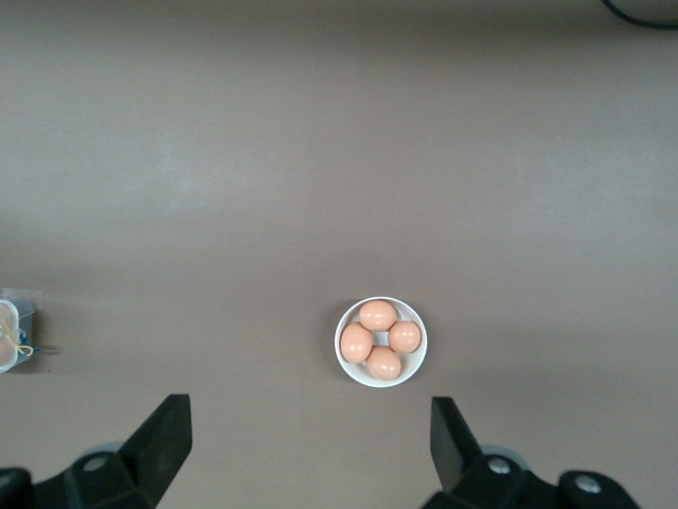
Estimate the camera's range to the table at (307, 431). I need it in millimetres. 581
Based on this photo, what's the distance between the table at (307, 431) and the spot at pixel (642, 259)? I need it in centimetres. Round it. 52
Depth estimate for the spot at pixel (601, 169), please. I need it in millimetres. 550
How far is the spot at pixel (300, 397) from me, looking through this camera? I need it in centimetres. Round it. 58
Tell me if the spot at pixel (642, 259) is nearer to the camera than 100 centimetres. yes
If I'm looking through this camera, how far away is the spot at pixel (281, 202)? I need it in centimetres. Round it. 57
